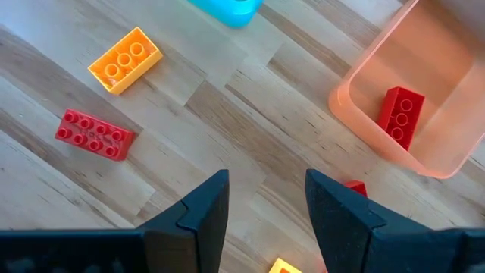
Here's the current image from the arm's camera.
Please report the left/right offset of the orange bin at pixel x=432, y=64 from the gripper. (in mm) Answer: About 207 mm right, I think.
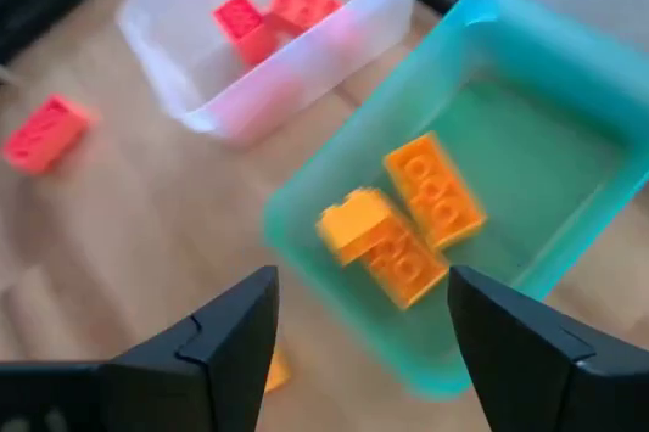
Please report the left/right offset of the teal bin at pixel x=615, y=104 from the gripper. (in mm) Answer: About 146 mm right, I think.
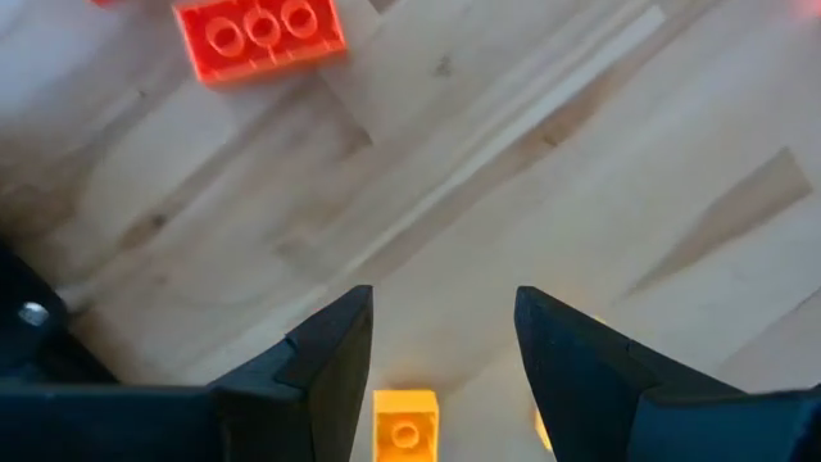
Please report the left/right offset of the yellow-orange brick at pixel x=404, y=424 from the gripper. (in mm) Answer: About 15 mm left, I think.
